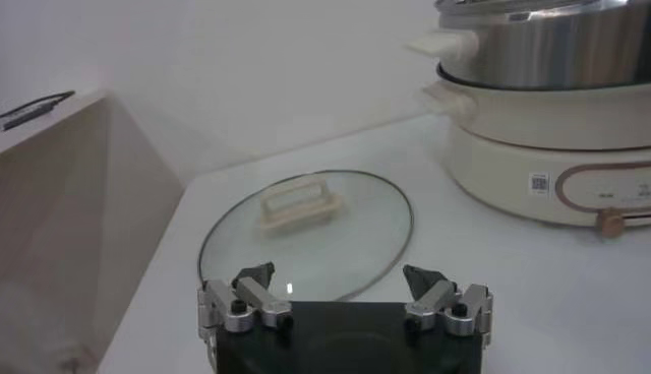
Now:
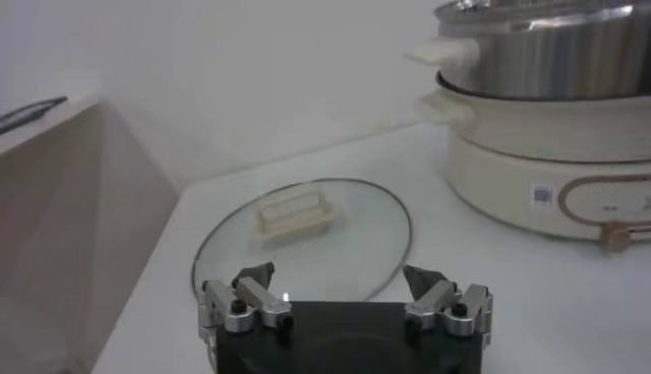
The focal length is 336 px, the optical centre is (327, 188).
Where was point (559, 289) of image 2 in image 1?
[556, 274]
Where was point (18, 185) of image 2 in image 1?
[27, 178]
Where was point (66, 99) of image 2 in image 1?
[74, 93]
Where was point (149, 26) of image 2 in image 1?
[152, 20]
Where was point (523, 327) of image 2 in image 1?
[520, 311]
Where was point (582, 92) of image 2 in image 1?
[579, 82]
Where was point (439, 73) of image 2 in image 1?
[440, 65]
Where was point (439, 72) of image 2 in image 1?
[440, 64]
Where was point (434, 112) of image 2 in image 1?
[435, 102]
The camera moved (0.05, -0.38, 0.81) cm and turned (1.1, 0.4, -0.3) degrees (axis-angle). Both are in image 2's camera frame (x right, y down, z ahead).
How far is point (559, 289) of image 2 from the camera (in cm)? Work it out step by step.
Match in image 1: (556, 274)
Lens distortion: small
Corrected for the turn = (556, 274) rotated by (-1.1, -0.4, 0.3) degrees = (553, 282)
Parallax in y = 282 - 289 = -7 px, too small to triangulate
Depth ≈ 28.9 cm
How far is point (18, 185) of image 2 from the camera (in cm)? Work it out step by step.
Match in image 1: (27, 178)
Lens distortion: small
Corrected for the turn = (27, 178) rotated by (-1.1, -0.4, 0.3) degrees = (23, 183)
Parallax in x = 23 - 18 = 5 px, too small to triangulate
Depth ≈ 62.4 cm
